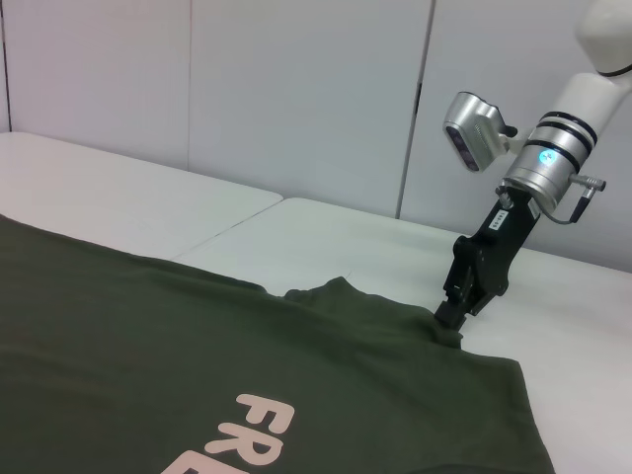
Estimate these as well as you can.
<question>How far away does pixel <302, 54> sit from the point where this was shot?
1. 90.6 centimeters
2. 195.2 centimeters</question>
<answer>1</answer>
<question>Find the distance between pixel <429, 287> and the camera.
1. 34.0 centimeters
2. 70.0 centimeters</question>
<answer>2</answer>
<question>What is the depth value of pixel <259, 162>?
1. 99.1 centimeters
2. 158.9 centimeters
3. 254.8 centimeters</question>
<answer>1</answer>
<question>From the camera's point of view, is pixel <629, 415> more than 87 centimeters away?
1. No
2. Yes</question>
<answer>1</answer>
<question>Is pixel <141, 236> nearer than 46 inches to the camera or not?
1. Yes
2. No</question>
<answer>1</answer>
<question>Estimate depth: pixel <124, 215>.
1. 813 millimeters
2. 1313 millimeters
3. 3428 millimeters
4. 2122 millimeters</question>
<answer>1</answer>
